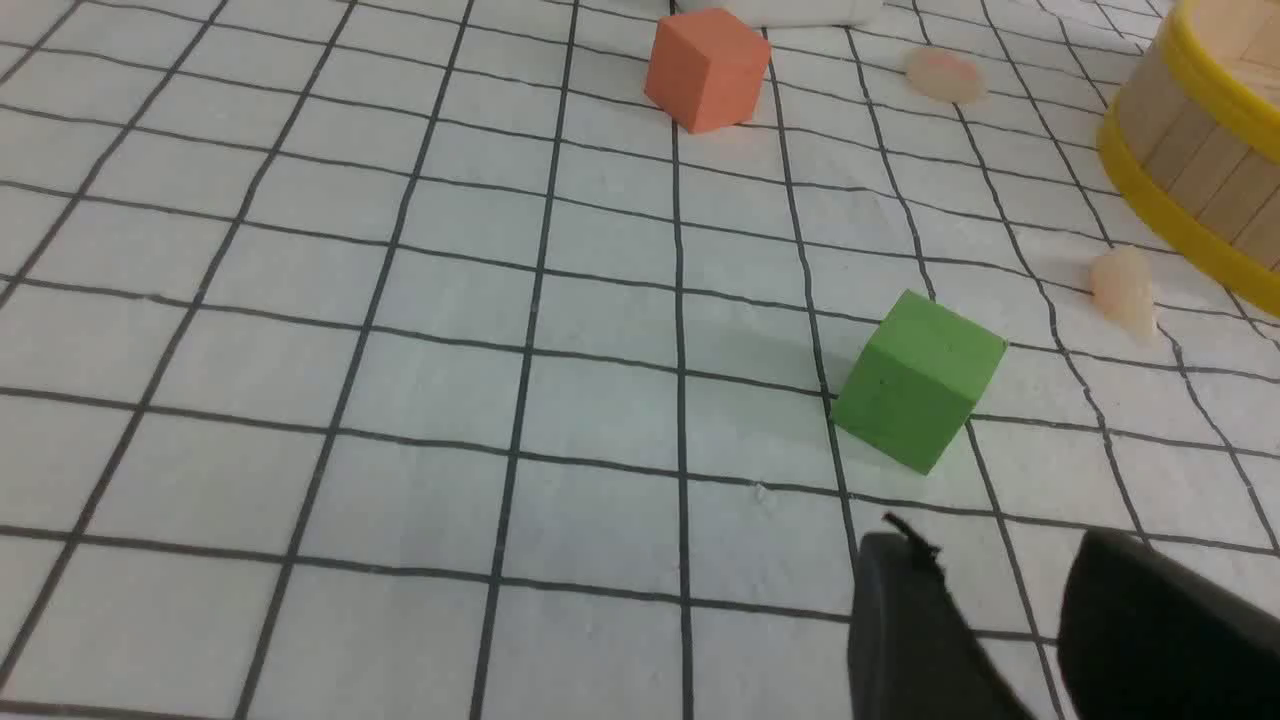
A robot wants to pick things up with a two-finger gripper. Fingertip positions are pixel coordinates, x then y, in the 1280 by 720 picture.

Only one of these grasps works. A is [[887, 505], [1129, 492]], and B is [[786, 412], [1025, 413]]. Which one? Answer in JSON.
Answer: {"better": "B", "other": "slips"}

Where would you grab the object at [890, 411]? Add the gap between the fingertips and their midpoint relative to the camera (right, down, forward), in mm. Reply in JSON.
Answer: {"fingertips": [[825, 353], [988, 449]], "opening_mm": 57, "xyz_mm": [80, 9, 282]}

